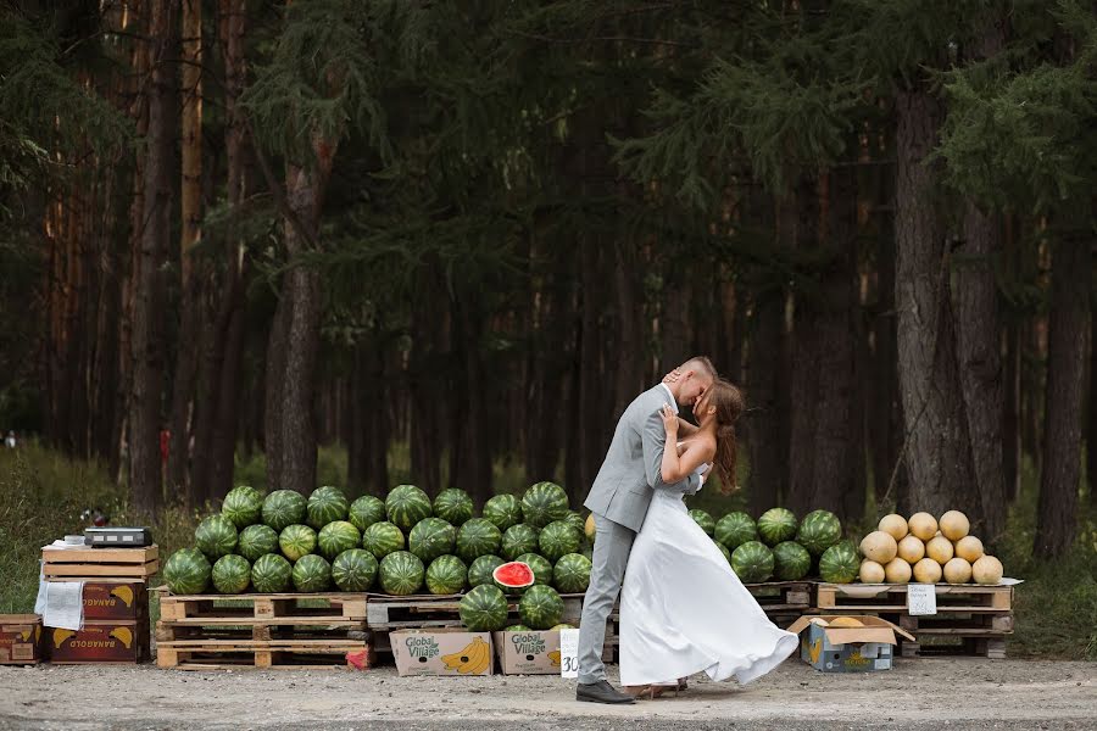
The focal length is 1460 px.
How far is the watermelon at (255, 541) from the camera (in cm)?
1093.0
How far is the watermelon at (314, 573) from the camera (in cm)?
1075.8
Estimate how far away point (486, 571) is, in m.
10.906
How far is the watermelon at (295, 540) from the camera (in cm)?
1096.9
